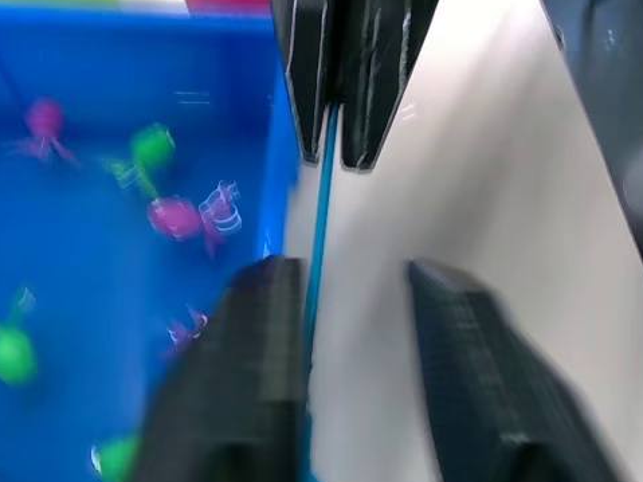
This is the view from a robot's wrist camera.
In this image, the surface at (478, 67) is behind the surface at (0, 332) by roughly 123 millimeters.
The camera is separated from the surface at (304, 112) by 99 millimeters.
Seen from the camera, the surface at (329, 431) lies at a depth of 234 millimeters.
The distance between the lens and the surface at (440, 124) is 330 millimeters.
